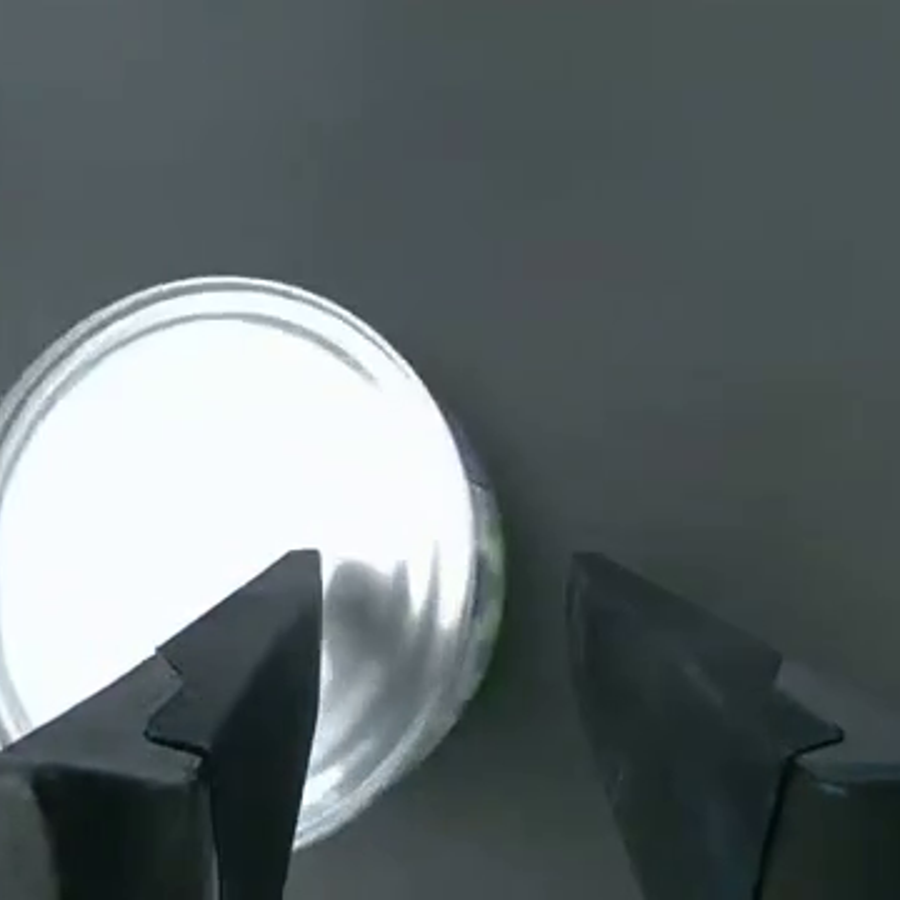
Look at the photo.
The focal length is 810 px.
If the end effector should aim straight at the silver-topped tin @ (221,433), what in-plane move is needed?
Answer: 0.032 metres left / 0.017 metres up.
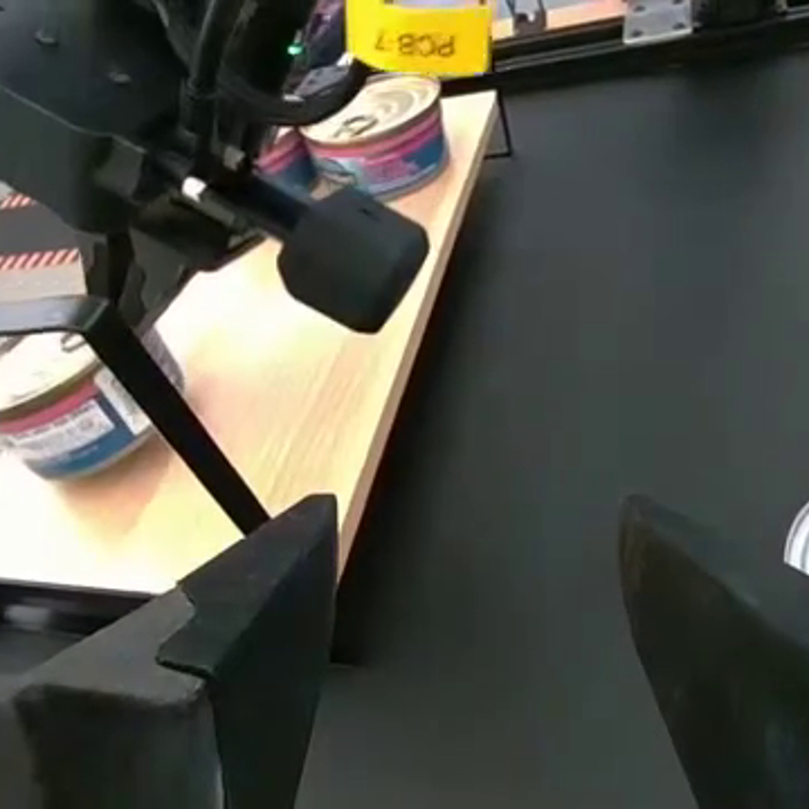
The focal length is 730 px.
If the end effector should aim straight at the tin @ (380,144), what in-plane move is needed?
Answer: 0.027 metres left / 0.057 metres up.
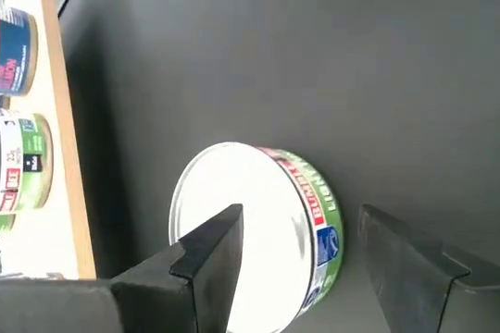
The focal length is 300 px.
If the end effector should aim straight at the green-labelled tin @ (14,137), what in-plane move is needed?
Answer: 0.201 metres left / 0.003 metres up.
